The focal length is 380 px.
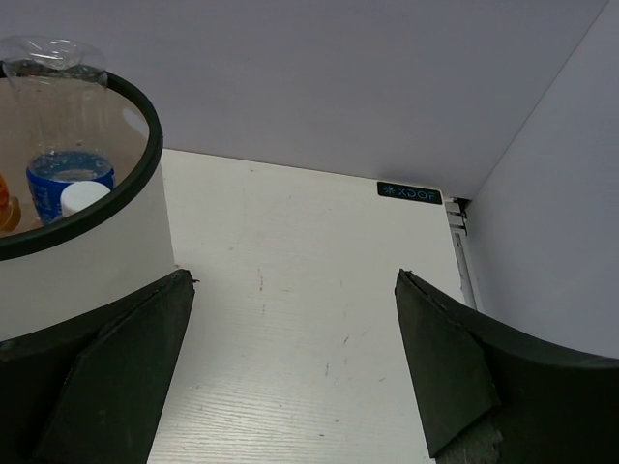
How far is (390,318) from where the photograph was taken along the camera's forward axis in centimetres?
48.5

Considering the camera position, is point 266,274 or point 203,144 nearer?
point 266,274

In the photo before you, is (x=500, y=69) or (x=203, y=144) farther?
(x=203, y=144)

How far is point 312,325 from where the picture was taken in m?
0.46

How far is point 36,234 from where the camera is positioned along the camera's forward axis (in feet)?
0.69

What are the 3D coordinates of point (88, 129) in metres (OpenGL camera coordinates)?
(-0.191, 0.094, -0.324)

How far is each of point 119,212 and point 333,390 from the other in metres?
0.30

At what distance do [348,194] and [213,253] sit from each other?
23.6 cm

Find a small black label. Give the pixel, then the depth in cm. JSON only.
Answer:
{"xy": [408, 191], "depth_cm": 63.6}

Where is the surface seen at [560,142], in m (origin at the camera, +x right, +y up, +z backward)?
(0.310, 0.118, -0.464)

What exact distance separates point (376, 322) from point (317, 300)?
0.261ft

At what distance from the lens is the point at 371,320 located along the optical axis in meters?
0.48

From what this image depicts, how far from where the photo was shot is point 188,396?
1.294 feet

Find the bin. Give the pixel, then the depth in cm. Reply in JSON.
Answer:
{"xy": [88, 262], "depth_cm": 26.2}

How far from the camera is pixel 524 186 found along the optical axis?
1.717 ft

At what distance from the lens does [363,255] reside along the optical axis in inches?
21.29

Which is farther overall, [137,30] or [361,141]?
[361,141]

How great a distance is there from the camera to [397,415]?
0.41m

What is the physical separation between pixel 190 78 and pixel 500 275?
52.1 cm
